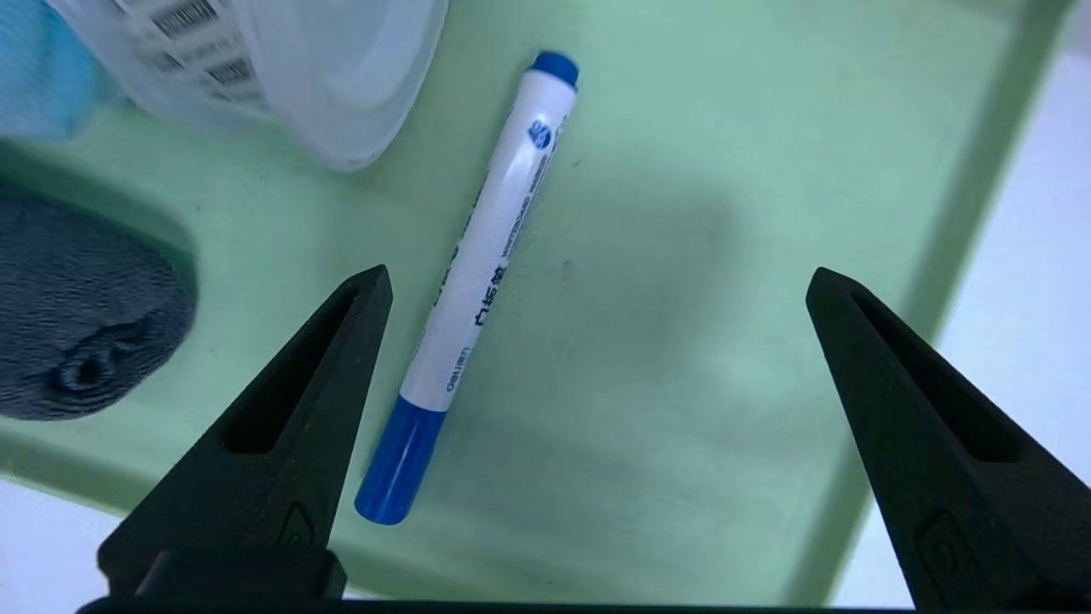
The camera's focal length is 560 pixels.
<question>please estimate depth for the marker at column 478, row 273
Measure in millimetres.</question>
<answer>163 mm or so.</answer>
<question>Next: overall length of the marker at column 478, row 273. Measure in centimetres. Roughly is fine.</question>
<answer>Around 15 cm, longest side.</answer>
